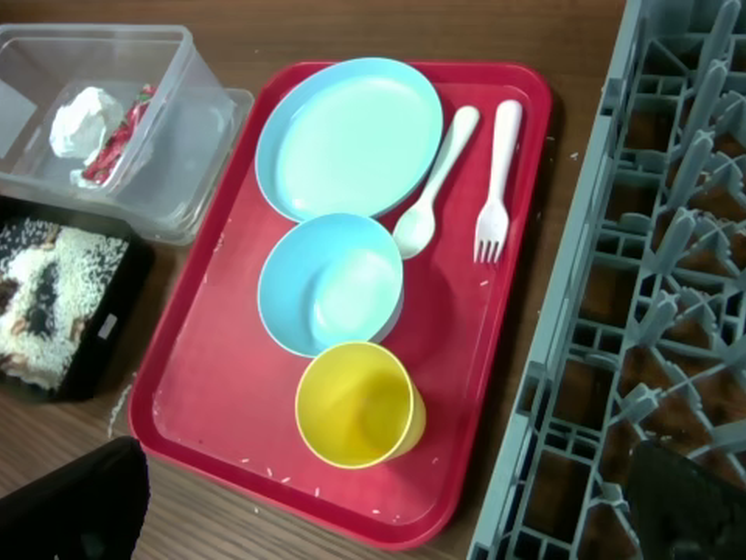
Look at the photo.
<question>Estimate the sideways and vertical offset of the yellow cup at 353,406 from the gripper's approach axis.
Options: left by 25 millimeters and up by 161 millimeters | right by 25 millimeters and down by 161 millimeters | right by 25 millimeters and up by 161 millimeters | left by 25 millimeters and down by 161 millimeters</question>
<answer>left by 25 millimeters and down by 161 millimeters</answer>
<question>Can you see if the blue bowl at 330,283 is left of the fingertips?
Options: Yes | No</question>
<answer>Yes</answer>
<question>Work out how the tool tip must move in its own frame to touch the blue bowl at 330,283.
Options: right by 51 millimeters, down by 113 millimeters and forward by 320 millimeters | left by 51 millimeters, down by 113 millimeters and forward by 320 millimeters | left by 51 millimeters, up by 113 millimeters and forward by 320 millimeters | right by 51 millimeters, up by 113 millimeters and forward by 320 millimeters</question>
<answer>left by 51 millimeters, down by 113 millimeters and forward by 320 millimeters</answer>
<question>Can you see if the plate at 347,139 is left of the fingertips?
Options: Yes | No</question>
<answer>Yes</answer>
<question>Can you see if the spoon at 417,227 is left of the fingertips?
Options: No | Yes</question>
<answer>No</answer>
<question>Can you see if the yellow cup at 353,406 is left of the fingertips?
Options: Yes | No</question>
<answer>Yes</answer>
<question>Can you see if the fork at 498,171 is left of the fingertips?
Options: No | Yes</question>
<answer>No</answer>
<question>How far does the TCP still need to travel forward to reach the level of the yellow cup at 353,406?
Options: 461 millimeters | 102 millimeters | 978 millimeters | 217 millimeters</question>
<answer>217 millimeters</answer>
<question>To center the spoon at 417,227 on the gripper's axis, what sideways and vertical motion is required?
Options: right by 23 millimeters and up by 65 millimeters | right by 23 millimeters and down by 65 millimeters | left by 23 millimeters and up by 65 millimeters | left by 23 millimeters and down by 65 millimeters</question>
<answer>right by 23 millimeters and down by 65 millimeters</answer>
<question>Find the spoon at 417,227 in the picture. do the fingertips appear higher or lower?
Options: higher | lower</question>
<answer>lower</answer>
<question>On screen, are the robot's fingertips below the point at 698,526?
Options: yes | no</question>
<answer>no</answer>
